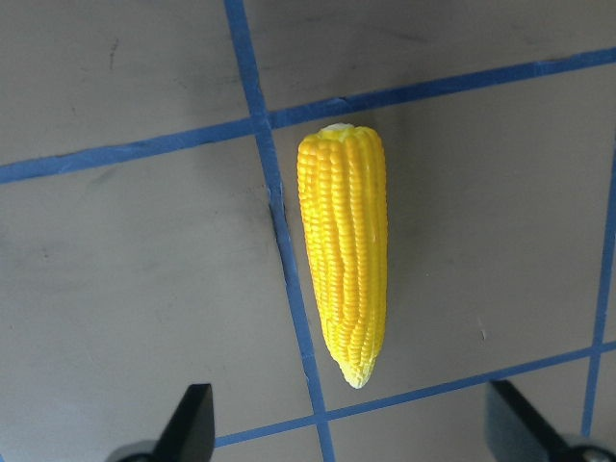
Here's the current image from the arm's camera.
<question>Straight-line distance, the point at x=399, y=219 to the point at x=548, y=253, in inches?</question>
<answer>Roughly 4.8in in a straight line.</answer>
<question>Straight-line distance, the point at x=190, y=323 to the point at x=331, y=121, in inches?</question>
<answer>Roughly 6.6in in a straight line.</answer>
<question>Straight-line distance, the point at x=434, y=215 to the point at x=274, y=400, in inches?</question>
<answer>Roughly 7.3in in a straight line.</answer>
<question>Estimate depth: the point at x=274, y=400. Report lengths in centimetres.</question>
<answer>Estimated at 34.6cm.</answer>
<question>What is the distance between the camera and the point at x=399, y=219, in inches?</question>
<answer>Looks like 11.9in.</answer>
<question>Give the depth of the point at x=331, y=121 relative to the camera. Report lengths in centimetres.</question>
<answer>27.1cm from the camera.</answer>
